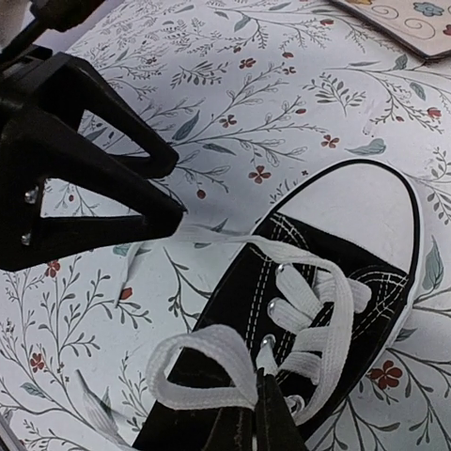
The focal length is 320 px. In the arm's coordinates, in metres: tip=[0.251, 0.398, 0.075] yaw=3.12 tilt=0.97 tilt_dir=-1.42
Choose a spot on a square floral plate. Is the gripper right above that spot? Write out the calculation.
Square floral plate: pixel (438, 28)
Going straight down, the gripper lands at: (285, 385)
Error right in the image ≈ 0.180 m
Error up in the image ≈ 0.280 m
Image right, in the arm's axes = (cos(yaw), sin(yaw)) = (cos(3.12), sin(3.12)) = (-1.000, 0.022)
Image up, in the arm's axes = (-sin(yaw), cos(yaw)) = (-0.022, -1.000)
Move = error right * image right + error up * image up = 0.180 * (-1.000, 0.022) + 0.280 * (-0.022, -1.000) = (-0.186, -0.276) m
Target = tip + move = (0.251, 0.398) + (-0.186, -0.276) = (0.065, 0.122) m
Distance to move = sqrt((-0.186)^2 + (-0.276)^2) = 0.333 m
Lined up (within 0.02 m)? 0.333 >= 0.02, so no
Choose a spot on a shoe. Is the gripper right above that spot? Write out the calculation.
Shoe: pixel (317, 290)
Going straight down, the gripper lands at: (285, 385)
Error right in the image ≈ 0.021 m
Error up in the image ≈ 0.036 m
Image right, in the arm's axes = (cos(yaw), sin(yaw)) = (cos(3.12), sin(3.12)) = (-1.000, 0.022)
Image up, in the arm's axes = (-sin(yaw), cos(yaw)) = (-0.022, -1.000)
Move = error right * image right + error up * image up = 0.021 * (-1.000, 0.022) + 0.036 * (-0.022, -1.000) = (-0.022, -0.036) m
Target = tip + move = (0.251, 0.398) + (-0.022, -0.036) = (0.229, 0.362) m
Distance to move = sqrt((-0.022)^2 + (-0.036)^2) = 0.042 m
Lined up (within 0.02 m)? 0.042 >= 0.02, so no
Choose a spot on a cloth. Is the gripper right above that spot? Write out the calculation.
Cloth: pixel (266, 91)
Going straight down, the gripper lands at: (285, 385)
Error right in the image ≈ -0.001 m
Error up in the image ≈ 0.219 m
Image right, in the arm's axes = (cos(yaw), sin(yaw)) = (cos(3.12), sin(3.12)) = (-1.000, 0.022)
Image up, in the arm's axes = (-sin(yaw), cos(yaw)) = (-0.022, -1.000)
Move = error right * image right + error up * image up = -0.001 * (-1.000, 0.022) + 0.219 * (-0.022, -1.000) = (-0.004, -0.219) m
Target = tip + move = (0.251, 0.398) + (-0.004, -0.219) = (0.247, 0.179) m
Distance to move = sqrt((-0.004)^2 + (-0.219)^2) = 0.219 m
Lined up (within 0.02 m)? 0.219 >= 0.02, so no
